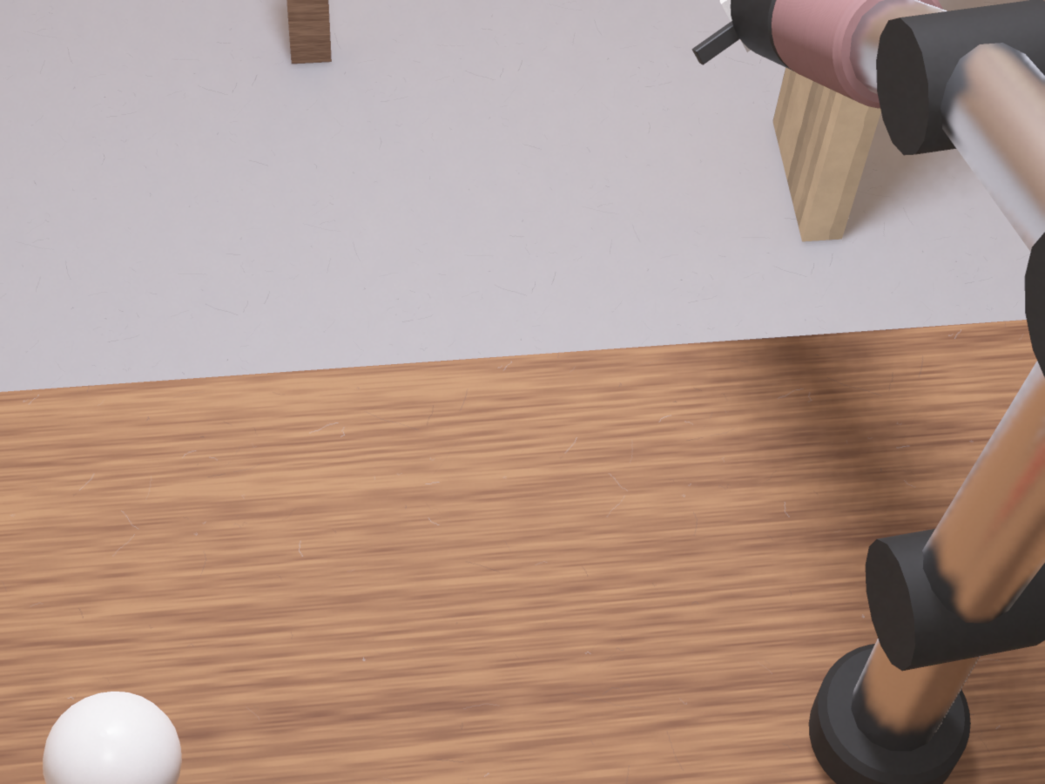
Q: Okay, the spot at pixel (994, 558) versus the spot at pixel (294, 26): which one's closer to the camera?
A: The spot at pixel (994, 558)
Q: Measure how far the spot at pixel (121, 752) and the spot at pixel (994, 558) are from each other. Roughly is fine.
A: Approx. 0.42 m
Q: Estimate the true distance between the spot at pixel (294, 26) and the spot at pixel (37, 705). Roughly is fine.
A: Approx. 1.49 m
